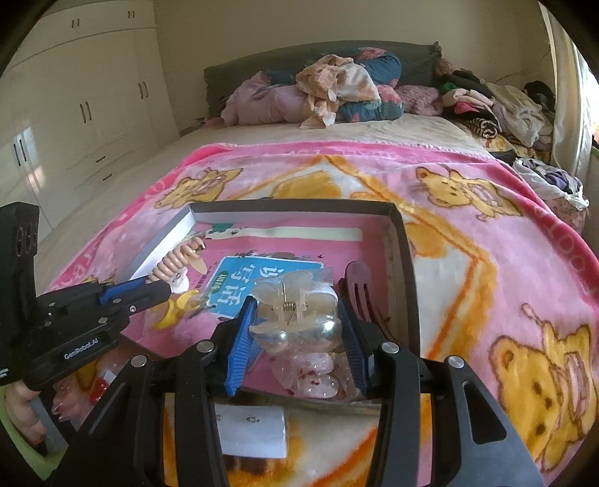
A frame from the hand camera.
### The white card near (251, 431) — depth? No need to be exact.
about 11 centimeters

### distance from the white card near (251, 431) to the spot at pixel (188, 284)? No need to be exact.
about 18 centimeters

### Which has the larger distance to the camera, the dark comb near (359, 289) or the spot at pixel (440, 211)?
the spot at pixel (440, 211)

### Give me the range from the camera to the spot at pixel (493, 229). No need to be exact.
about 24 centimeters

